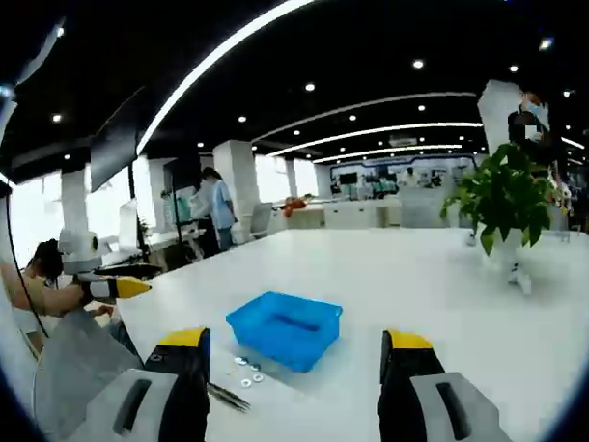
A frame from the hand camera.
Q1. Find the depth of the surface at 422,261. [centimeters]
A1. Somewhere near 62.2 centimeters.

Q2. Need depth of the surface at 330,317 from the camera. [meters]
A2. 0.290 meters.

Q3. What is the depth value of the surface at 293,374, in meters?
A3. 0.223 meters from the camera.

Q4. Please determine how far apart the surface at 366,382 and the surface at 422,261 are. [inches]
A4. About 22.4 inches.

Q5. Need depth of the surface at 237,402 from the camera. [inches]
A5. Around 6.6 inches.

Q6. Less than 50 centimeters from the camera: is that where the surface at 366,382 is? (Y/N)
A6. Y

